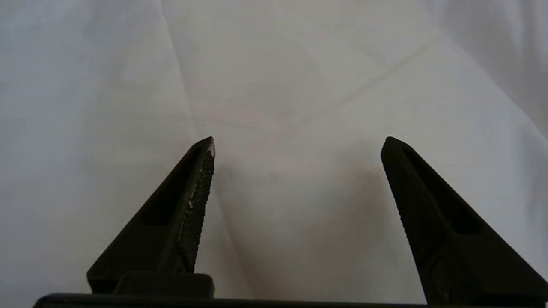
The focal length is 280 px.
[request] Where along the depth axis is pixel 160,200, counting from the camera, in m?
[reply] 0.087
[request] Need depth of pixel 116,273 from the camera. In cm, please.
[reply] 6.4
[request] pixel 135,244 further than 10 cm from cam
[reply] No
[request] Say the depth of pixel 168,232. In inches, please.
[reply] 3.0
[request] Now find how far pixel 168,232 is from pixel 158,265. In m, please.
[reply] 0.010
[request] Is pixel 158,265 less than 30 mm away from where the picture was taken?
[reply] No
